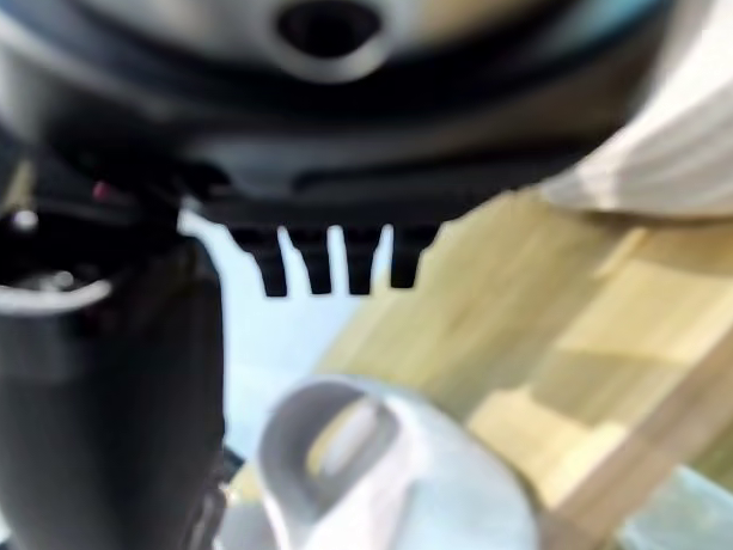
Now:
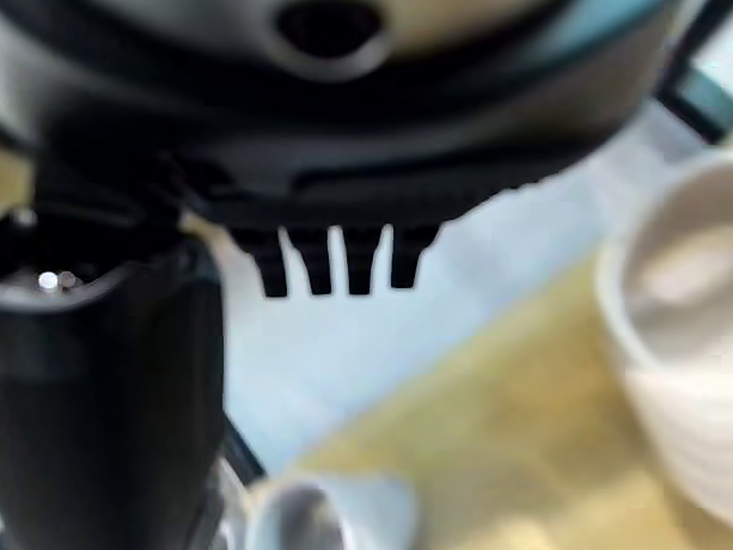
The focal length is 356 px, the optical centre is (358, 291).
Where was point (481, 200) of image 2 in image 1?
on the gripper
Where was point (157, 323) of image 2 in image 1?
on the gripper
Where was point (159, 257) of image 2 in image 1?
on the gripper
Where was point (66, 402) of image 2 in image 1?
on the gripper
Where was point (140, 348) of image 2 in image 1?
on the gripper
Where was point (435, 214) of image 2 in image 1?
on the gripper
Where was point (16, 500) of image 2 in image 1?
on the gripper
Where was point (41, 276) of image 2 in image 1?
moved
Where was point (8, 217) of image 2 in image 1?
on the gripper
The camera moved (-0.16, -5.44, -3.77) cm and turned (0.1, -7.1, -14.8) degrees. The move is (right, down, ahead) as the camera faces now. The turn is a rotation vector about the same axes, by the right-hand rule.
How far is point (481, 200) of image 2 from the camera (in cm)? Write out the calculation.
In image 1: it moves with the camera, so can't triangulate
Depth ≈ 6.5 cm
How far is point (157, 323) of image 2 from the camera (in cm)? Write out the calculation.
In image 1: it moves with the camera, so can't triangulate
Depth ≈ 6.3 cm
